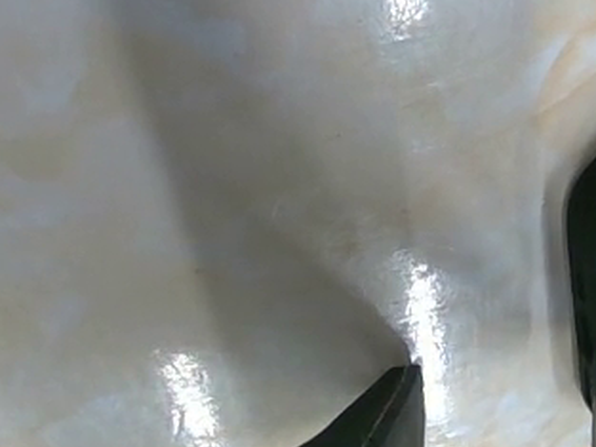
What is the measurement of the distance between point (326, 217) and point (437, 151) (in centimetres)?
1.9

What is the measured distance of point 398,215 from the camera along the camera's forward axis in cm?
12.7

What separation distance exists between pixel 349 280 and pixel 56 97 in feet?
0.165

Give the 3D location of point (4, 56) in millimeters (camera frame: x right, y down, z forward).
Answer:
(-30, -18, 99)

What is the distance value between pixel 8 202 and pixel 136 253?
0.017m

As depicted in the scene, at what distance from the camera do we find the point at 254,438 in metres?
0.146

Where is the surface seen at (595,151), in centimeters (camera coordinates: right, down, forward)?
(4.9, -1.2, 13.0)

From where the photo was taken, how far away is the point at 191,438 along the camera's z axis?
5.57 inches

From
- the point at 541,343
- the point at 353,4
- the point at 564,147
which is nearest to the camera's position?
the point at 353,4

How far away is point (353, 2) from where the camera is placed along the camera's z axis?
0.105m

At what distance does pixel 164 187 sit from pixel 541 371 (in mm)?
88

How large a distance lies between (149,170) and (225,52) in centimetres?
1.8

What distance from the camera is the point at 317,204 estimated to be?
0.121 metres

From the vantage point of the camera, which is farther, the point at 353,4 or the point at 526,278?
the point at 526,278

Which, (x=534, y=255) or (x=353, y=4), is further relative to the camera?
(x=534, y=255)

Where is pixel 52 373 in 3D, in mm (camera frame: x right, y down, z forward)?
(-33, 21, 125)

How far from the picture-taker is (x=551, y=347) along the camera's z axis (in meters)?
0.157

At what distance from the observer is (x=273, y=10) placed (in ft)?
0.339

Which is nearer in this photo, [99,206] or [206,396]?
[99,206]

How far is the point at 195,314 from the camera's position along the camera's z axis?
0.415 feet

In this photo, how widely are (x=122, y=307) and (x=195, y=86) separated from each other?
0.113 feet

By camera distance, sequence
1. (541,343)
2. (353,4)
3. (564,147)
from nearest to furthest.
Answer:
(353,4), (564,147), (541,343)

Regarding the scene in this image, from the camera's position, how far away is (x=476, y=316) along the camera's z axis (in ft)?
0.476
